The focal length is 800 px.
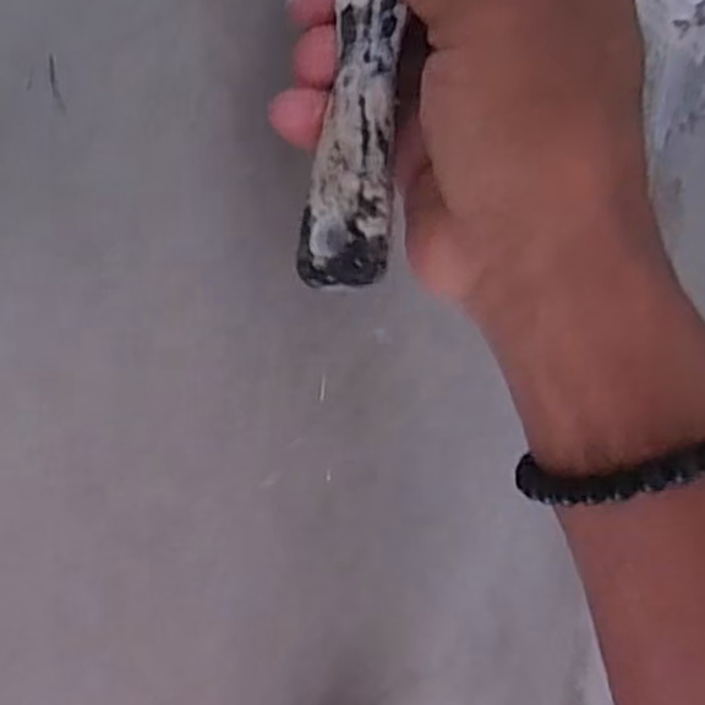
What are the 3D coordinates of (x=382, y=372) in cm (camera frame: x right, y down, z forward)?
(1.0, 1.2, 37.7)

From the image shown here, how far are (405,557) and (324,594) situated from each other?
0.240 ft

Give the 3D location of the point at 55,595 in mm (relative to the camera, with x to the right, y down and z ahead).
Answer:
(-90, 73, 222)

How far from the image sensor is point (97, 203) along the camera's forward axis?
0.227 m

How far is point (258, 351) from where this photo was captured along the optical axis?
0.969 feet

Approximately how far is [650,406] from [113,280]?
0.495ft

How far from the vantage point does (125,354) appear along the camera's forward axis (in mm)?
241

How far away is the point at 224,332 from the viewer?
0.278 meters

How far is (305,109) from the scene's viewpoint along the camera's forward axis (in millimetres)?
255

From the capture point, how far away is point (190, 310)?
0.263m

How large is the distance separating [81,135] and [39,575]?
0.125 metres

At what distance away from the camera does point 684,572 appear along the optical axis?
0.225 m

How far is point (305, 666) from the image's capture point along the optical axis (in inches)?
13.68

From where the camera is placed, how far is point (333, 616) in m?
0.364

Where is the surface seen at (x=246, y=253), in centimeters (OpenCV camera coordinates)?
(-3.9, -3.3, 28.4)

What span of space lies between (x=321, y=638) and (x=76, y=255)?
0.219m
